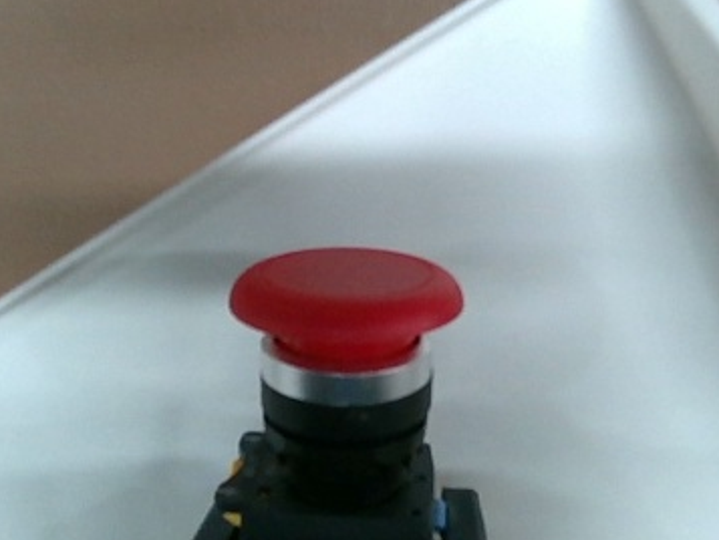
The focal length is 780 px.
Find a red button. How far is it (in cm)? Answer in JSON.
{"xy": [343, 309], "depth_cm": 12.9}
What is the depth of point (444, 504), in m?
0.15
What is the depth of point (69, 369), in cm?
27.1
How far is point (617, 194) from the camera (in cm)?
25.4
